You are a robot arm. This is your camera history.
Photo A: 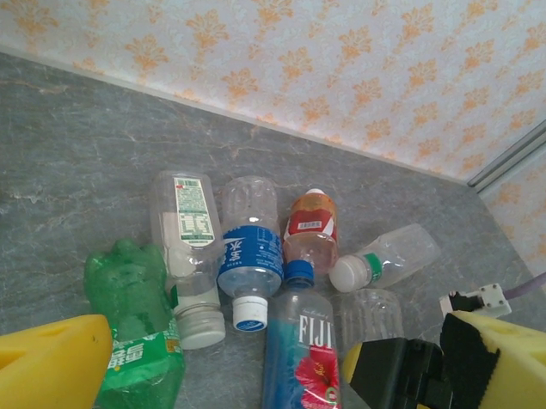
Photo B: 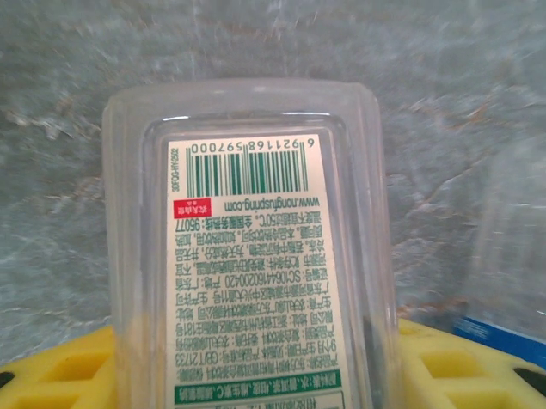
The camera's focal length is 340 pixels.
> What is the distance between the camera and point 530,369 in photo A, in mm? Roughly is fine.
62 millimeters.
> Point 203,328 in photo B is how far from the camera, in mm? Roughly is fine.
61 millimeters.
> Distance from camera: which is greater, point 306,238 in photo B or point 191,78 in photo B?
Point 191,78 in photo B.
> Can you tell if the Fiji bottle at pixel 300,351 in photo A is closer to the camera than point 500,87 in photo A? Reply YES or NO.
YES.
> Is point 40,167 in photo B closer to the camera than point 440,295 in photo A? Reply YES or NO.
YES.
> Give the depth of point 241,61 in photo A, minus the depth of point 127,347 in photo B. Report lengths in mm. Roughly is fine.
449 millimeters.
